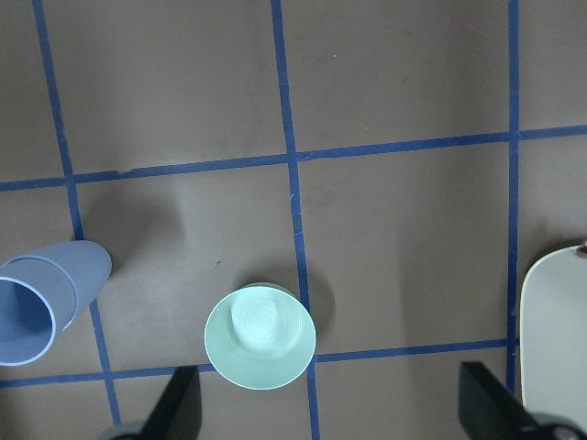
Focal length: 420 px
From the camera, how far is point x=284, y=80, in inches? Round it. Estimated at 17 inches.
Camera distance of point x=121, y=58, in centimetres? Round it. Close to 44 centimetres.
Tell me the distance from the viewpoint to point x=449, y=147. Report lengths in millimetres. Estimated at 452 millimetres.
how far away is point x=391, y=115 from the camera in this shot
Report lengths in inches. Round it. Roughly 18 inches.
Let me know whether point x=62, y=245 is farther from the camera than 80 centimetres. No
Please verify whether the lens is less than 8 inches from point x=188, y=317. No
